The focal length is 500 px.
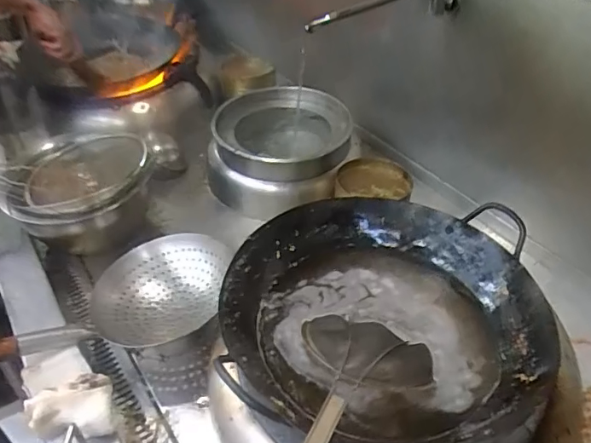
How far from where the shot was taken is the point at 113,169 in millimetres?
969

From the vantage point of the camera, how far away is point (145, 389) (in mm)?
820

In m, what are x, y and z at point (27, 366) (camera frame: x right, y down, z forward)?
(-0.401, 0.218, 0.755)

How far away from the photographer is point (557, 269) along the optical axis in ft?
3.157

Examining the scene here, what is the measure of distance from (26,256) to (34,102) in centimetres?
63.8

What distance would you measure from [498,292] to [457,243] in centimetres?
10.3

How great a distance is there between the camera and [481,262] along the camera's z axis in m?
0.779

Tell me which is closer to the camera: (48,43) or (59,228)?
(59,228)

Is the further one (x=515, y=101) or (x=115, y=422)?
(x=515, y=101)

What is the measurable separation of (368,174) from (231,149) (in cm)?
30.3

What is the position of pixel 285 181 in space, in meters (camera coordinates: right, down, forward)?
(-0.022, -0.085, 1.081)

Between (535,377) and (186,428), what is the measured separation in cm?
50.4

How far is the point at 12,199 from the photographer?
0.961 metres

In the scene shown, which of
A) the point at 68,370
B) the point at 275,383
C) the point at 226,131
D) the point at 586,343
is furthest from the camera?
the point at 226,131

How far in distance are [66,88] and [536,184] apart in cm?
124.6

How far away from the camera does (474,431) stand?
588mm

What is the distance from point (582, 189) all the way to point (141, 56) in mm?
1235

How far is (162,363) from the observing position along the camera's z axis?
845 millimetres

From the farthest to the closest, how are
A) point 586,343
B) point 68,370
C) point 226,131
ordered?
point 226,131, point 586,343, point 68,370

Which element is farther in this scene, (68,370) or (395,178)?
(395,178)

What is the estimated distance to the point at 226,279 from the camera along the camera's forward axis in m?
0.721

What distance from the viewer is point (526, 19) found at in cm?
91.6

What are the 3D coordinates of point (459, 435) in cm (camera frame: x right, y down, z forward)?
(19.3, 25.2, 59.2)
